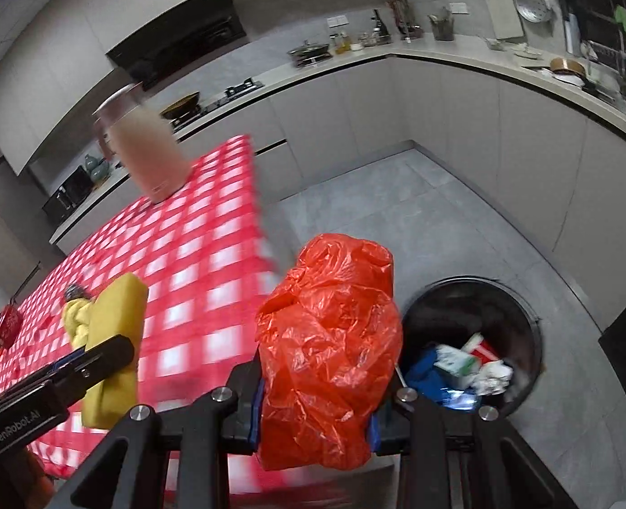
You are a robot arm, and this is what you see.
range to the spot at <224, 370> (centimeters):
20
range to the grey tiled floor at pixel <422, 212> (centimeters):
149
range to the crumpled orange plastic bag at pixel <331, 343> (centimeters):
8
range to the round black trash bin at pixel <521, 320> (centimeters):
33
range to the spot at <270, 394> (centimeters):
8
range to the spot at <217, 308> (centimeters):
25
